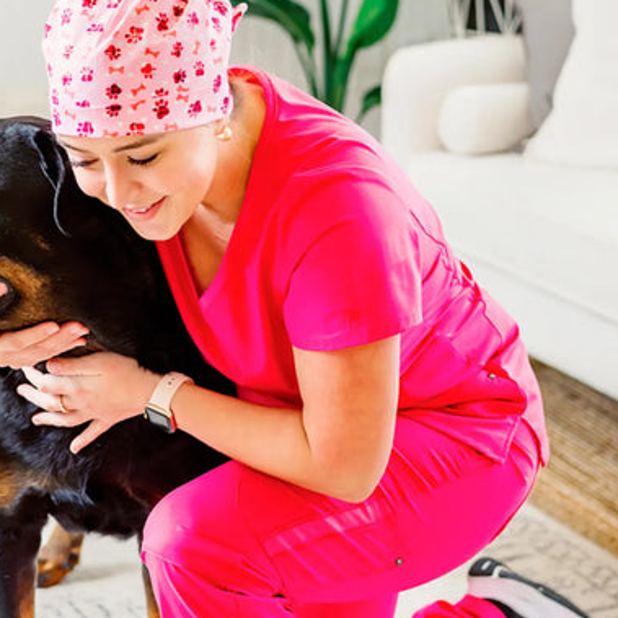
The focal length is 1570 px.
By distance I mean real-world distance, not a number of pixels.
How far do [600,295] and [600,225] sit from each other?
12 centimetres

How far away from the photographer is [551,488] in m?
2.79

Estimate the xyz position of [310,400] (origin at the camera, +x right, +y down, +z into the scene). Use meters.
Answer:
(0.00, 0.09, 1.51)

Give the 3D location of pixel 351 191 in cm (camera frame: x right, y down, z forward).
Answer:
(4, -11, 149)

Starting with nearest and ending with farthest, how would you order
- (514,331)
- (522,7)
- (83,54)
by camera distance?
1. (83,54)
2. (514,331)
3. (522,7)

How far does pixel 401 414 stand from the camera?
1704 millimetres

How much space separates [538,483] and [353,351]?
1423mm

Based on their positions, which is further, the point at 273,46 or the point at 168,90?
the point at 273,46

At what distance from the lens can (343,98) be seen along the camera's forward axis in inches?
152

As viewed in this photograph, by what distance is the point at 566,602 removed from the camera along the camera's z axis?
2.23 metres

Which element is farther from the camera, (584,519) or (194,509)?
(584,519)

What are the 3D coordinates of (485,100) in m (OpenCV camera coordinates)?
(0.36, -0.42, 3.22)

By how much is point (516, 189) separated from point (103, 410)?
58.9 inches

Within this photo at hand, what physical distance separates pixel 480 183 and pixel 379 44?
1.17 meters

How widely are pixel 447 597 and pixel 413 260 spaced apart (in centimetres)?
80

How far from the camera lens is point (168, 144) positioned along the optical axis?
4.75 feet

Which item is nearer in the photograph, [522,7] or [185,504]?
[185,504]

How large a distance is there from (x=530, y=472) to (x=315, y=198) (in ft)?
1.52

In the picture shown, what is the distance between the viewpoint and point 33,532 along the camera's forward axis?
178 cm

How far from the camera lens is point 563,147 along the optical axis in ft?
10.1

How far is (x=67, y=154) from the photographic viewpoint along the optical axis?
5.08 feet

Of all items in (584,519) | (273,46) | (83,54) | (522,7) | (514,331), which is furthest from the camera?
(273,46)

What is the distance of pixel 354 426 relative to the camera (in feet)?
4.92
